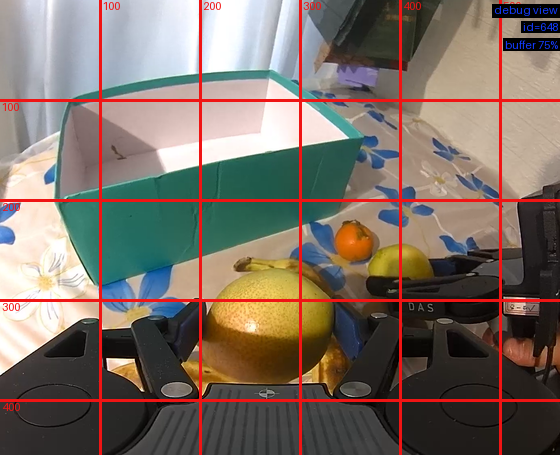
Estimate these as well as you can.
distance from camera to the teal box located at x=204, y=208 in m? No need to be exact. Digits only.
0.25

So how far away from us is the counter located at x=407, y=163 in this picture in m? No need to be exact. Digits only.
0.49

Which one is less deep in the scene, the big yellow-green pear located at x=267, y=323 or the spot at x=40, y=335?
big yellow-green pear located at x=267, y=323

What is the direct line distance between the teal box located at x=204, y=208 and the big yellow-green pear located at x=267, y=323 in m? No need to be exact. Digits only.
0.16

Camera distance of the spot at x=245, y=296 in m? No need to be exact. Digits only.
0.11

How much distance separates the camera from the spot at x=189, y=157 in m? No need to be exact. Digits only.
0.40

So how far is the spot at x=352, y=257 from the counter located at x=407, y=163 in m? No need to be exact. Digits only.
0.28

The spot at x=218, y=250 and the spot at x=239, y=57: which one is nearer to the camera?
spot at x=218, y=250

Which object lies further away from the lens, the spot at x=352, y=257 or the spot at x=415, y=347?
spot at x=352, y=257

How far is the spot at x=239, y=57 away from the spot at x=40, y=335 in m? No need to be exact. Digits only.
0.63

